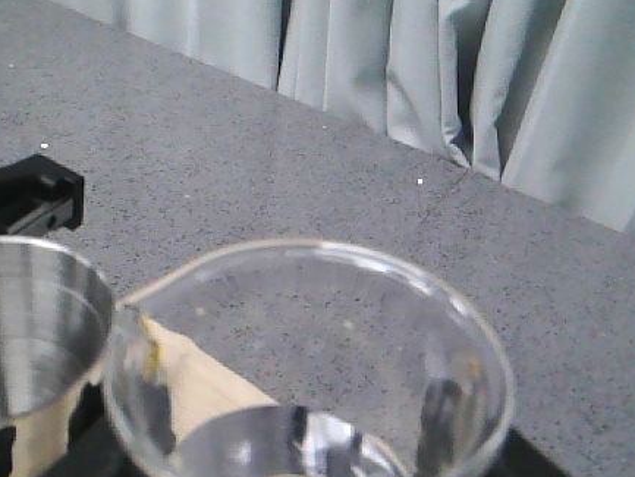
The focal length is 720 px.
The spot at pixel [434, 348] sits 10.0 cm from the camera.
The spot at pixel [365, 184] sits 58.6 cm from the camera.
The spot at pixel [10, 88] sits 62.2 cm from the camera.
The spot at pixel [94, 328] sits 13.8 cm from the camera.
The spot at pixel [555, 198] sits 60.6 cm from the camera.
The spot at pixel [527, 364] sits 44.7 cm from the camera.
